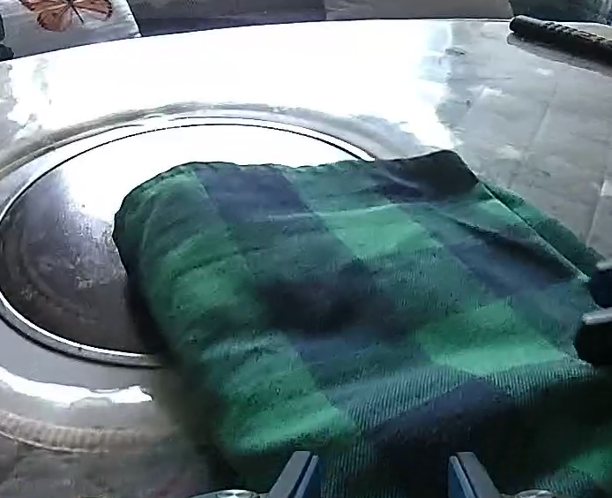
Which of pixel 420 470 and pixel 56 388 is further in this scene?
pixel 56 388

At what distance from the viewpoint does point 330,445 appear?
0.172 meters

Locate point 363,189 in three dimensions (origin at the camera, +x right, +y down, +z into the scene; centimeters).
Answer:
(2.7, -2.8, 30.3)

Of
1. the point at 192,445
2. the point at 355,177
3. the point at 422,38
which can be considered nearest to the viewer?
the point at 192,445

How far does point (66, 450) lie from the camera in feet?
0.710

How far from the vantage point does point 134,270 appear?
0.908ft

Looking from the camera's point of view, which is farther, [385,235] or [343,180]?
[343,180]

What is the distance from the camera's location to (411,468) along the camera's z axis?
165mm

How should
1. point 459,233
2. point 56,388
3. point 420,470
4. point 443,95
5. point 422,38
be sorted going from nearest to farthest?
point 420,470, point 56,388, point 459,233, point 443,95, point 422,38

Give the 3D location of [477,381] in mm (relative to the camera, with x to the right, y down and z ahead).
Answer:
(51, 39, 189)

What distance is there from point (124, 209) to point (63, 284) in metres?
0.050

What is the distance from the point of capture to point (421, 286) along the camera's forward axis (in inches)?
9.52

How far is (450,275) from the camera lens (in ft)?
0.812

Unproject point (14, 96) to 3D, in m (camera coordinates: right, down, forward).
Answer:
(-0.248, -0.131, 0.506)

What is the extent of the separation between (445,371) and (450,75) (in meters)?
0.401

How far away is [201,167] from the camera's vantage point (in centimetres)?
30.0

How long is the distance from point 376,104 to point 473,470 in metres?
0.383

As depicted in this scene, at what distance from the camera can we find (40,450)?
0.708ft

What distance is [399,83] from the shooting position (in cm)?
52.1

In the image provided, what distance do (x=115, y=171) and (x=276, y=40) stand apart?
27.9cm

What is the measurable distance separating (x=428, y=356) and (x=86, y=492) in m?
0.125

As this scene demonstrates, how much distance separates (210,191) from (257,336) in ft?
0.286

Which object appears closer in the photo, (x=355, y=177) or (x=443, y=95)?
(x=355, y=177)
